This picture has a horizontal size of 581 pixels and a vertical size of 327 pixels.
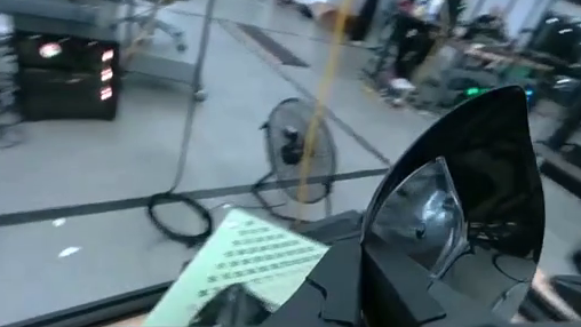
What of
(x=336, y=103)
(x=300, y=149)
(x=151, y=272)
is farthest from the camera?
(x=336, y=103)

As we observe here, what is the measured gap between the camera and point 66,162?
1952 mm

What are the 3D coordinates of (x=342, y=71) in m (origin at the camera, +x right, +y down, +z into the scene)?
(0.697, -1.213, 4.920)

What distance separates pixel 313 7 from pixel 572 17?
3378mm

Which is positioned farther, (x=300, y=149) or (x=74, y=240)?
(x=300, y=149)

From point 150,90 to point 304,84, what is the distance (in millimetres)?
1765

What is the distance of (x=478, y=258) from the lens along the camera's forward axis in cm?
14.0

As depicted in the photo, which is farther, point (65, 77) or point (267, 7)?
point (267, 7)

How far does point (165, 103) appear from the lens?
2833 millimetres

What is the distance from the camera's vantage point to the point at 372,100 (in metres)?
4.399

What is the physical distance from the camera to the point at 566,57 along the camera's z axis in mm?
4185

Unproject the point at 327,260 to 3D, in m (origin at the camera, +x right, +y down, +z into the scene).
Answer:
(0.009, 0.022, 0.085)

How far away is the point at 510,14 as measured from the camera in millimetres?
4359

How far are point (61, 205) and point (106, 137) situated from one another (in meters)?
0.641

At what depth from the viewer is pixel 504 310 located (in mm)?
132

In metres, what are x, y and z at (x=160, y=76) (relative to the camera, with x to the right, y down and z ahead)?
(-1.008, -0.681, 3.015)

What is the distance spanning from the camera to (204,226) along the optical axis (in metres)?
1.760

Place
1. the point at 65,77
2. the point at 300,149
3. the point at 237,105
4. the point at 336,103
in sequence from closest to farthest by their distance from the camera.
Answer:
the point at 300,149, the point at 65,77, the point at 237,105, the point at 336,103

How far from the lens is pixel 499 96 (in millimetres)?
125

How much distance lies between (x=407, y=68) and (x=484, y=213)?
490.6cm

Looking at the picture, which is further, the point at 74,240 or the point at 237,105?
the point at 237,105

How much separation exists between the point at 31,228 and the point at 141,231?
40.3cm

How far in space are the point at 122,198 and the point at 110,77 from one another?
34.12 inches
